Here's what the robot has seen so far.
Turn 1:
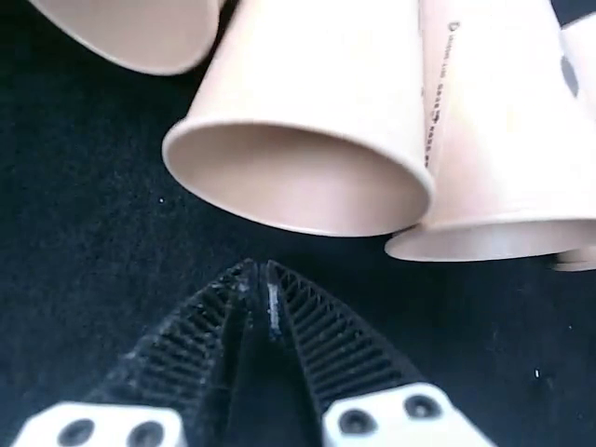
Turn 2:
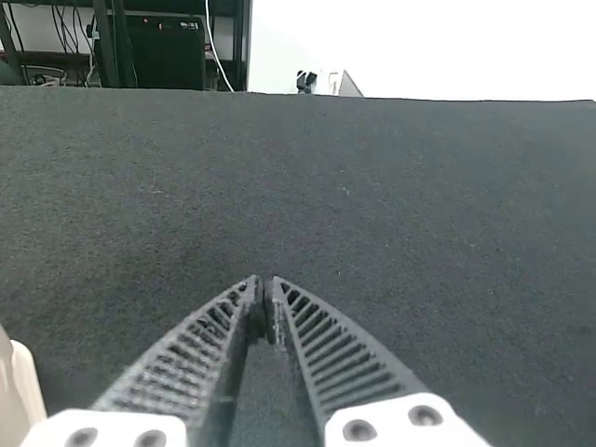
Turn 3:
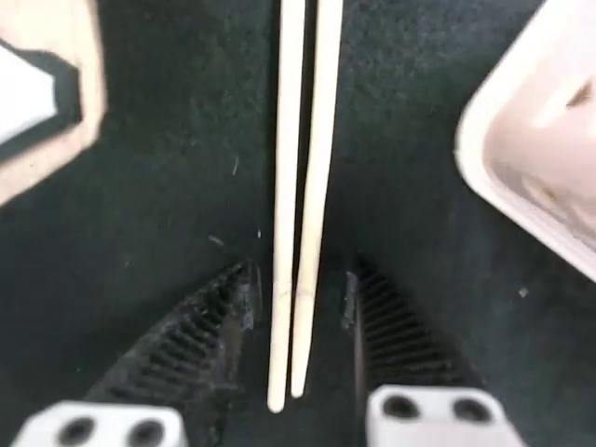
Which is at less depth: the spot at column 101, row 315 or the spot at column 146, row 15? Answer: the spot at column 146, row 15
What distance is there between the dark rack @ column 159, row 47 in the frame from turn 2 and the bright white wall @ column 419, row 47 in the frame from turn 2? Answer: around 91.5 cm
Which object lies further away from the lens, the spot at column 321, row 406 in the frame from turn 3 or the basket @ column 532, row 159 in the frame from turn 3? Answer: the spot at column 321, row 406 in the frame from turn 3
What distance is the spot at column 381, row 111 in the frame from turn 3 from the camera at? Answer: around 12.0 cm
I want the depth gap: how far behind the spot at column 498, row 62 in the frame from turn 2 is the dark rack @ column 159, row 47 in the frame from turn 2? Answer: around 43.7 cm
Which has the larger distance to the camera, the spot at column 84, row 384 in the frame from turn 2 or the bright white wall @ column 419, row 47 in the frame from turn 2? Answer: the bright white wall @ column 419, row 47 in the frame from turn 2
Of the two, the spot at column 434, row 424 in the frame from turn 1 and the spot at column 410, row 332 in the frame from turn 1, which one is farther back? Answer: the spot at column 410, row 332 in the frame from turn 1
